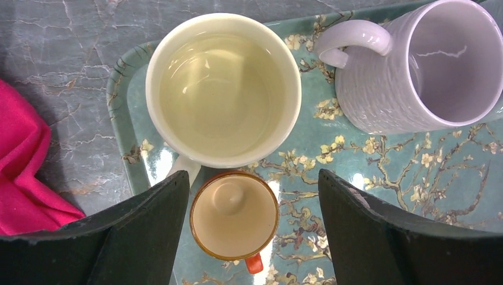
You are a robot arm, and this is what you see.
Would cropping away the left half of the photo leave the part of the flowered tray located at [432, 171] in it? yes
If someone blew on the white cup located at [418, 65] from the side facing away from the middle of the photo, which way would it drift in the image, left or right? left
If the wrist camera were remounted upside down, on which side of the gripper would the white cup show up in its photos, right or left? left
